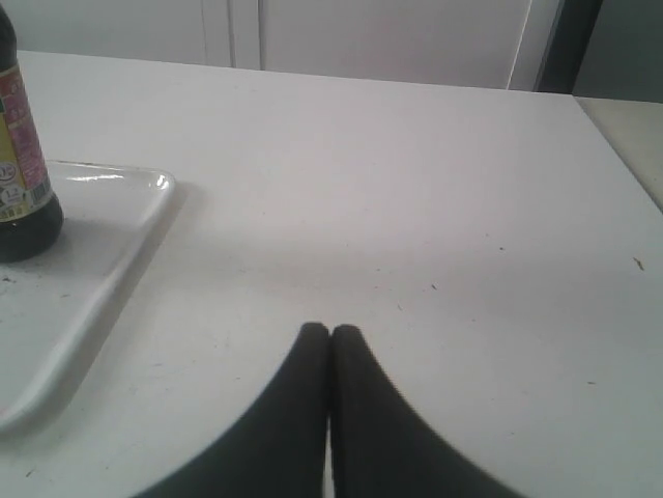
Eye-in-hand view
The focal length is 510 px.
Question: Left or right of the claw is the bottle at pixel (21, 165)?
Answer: Left.

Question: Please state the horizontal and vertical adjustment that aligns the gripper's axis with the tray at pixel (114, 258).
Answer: Move the gripper 5.9 inches left and 3.0 inches down.

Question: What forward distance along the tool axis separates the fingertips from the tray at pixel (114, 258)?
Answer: 9.3 inches forward.

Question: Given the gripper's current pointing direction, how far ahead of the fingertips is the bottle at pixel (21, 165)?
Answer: 8.6 inches more.

